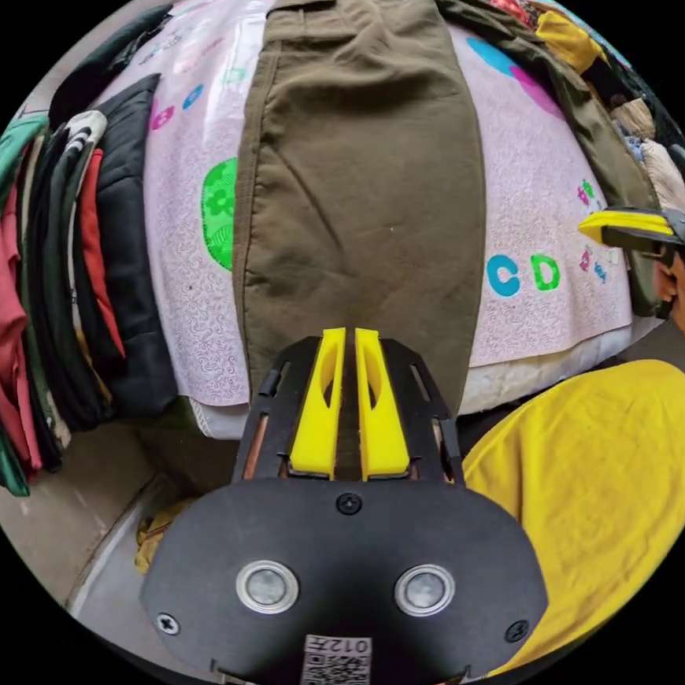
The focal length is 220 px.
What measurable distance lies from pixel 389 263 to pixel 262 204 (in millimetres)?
126

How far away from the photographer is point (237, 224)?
166mm

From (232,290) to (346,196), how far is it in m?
0.134

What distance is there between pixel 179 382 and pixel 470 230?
0.366 m

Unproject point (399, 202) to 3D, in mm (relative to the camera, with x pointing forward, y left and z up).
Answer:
(175, -53, 128)

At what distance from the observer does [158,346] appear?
20.6 cm

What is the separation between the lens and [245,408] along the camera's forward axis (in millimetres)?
224

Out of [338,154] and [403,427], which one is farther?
[338,154]

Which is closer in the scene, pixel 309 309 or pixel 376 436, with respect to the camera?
pixel 376 436

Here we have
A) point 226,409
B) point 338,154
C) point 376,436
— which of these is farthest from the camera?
point 226,409

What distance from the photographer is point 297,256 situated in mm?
183

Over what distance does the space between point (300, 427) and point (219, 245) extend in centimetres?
18.8

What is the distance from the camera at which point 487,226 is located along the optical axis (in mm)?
181

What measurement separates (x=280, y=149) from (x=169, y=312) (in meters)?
0.204

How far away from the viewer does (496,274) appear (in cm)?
18.8

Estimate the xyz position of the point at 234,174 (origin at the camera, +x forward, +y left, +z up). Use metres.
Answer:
(0.163, 0.106, 0.163)

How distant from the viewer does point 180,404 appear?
23.3 centimetres

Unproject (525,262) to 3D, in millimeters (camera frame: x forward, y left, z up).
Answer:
(182, -201, 86)

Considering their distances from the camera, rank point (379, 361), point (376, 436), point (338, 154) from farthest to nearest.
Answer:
1. point (338, 154)
2. point (379, 361)
3. point (376, 436)

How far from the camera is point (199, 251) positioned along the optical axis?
17.7 centimetres

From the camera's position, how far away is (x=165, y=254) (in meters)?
0.185

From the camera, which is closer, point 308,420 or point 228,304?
point 308,420

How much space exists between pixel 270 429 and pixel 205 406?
0.700 feet
